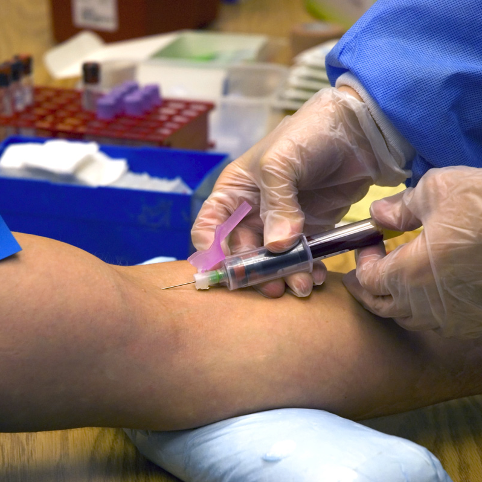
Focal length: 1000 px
**Tell me how long the syringe barrel at pixel [266, 265] is, end to end. (in centimeters) Digits only.**
4.8

**Not the length, the width: how wide is the syringe barrel at pixel [266, 265]? (in centimeters) Digits only.**
1.9

